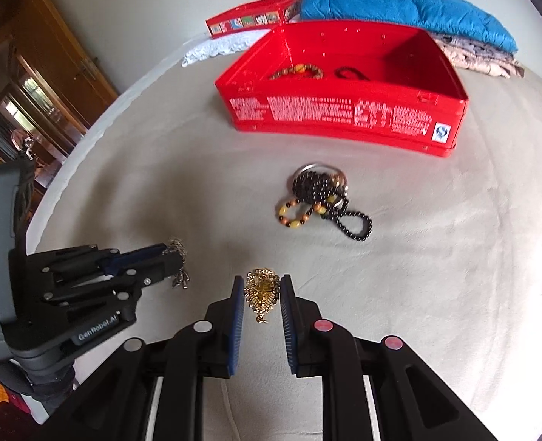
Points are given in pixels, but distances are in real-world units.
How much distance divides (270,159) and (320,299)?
13.9cm

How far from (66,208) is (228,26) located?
1.890 feet

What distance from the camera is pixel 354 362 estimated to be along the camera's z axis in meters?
0.06

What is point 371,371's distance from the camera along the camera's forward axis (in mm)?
62

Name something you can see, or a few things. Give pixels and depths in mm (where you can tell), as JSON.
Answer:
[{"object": "smaller red tin", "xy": [254, 17]}, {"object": "open red tin box", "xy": [337, 116], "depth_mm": 191}, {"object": "folded blue quilt", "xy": [405, 10]}, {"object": "amber bead bracelet", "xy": [297, 71]}]

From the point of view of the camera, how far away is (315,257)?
165 millimetres

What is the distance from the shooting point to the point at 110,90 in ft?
3.42

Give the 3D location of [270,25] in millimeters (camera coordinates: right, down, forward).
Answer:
(4, -467, 410)

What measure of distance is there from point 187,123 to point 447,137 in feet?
1.06

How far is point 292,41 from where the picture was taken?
0.32 metres

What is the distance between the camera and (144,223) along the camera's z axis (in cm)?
22.9

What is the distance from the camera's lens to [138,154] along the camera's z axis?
1.009 ft

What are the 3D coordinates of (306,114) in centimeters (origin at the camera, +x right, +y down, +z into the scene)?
(3.4, -10.0, 20.4)

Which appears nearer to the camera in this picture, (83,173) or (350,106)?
(350,106)

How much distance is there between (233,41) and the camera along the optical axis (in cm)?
41.7

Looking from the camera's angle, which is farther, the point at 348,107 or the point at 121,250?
the point at 121,250

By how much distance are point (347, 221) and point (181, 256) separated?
142 mm

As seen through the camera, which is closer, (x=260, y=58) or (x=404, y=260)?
(x=404, y=260)
